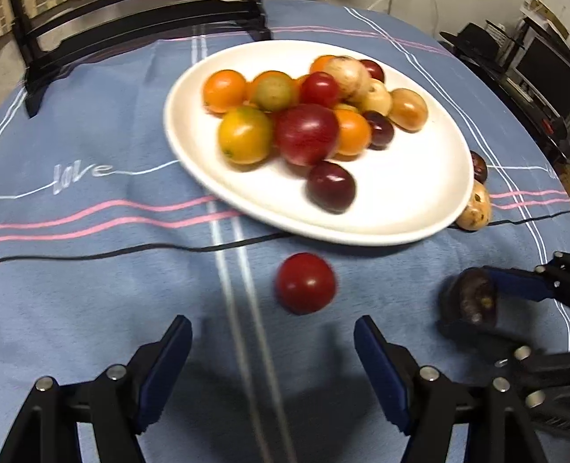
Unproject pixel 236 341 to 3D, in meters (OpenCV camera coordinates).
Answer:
(-0.026, 0.059, 0.136)

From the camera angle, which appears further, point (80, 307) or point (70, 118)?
point (70, 118)

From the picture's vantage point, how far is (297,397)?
125mm

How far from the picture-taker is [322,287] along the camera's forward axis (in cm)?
13.4

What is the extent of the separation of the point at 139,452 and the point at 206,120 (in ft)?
0.690

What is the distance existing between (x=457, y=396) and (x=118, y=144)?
10.48 inches

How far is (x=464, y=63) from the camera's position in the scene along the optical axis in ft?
2.742

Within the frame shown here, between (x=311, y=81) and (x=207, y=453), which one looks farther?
(x=311, y=81)

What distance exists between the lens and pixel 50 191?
160 millimetres

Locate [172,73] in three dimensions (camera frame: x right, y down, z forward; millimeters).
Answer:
(-123, -180, 249)

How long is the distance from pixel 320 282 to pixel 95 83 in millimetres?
343

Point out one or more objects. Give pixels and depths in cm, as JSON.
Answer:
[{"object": "white plate", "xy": [405, 197], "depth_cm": 19.0}, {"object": "red fruit", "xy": [305, 283], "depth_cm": 13.3}]

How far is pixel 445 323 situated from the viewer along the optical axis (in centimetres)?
13.9

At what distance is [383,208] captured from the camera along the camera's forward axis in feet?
0.593

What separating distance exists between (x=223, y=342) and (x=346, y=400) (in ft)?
0.249

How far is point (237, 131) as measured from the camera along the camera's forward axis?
6.18 inches

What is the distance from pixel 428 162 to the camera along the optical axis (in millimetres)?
213

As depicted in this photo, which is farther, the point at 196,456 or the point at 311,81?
the point at 311,81
